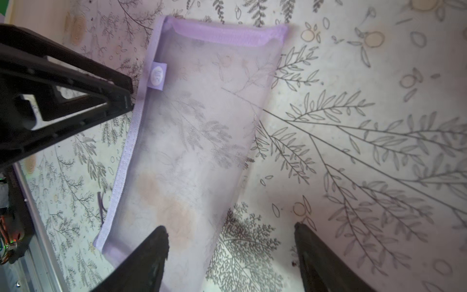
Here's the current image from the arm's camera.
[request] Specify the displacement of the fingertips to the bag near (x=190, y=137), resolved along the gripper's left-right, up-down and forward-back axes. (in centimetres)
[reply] 3.4 cm left, 3.2 cm up and 5.9 cm forward.
